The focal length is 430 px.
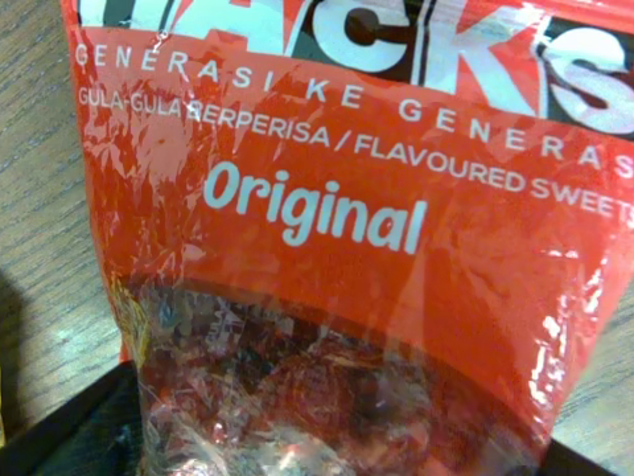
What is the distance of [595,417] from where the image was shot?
119 mm

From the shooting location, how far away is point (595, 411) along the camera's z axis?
118mm

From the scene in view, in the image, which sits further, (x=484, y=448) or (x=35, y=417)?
(x=35, y=417)

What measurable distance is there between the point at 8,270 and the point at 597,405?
156 mm

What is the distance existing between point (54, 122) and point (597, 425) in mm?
156

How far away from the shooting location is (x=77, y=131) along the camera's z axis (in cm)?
9.3

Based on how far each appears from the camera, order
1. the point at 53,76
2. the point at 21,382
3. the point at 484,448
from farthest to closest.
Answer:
the point at 21,382
the point at 53,76
the point at 484,448

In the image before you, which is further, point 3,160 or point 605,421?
point 605,421

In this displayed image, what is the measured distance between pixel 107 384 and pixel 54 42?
0.074 m

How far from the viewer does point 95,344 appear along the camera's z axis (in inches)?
4.25

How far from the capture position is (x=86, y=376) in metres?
0.110

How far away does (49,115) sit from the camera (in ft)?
0.302

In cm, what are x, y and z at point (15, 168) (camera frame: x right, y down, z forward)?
(-7.2, -1.7, 9.5)

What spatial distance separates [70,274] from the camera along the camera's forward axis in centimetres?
10.2

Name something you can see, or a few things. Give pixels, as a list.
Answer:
- red foil sweet packet (386, 238)

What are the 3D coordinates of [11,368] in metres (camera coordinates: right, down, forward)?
(-0.084, 0.036, 0.109)

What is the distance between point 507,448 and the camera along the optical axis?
6.4 centimetres

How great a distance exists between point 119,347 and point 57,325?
0.057 feet
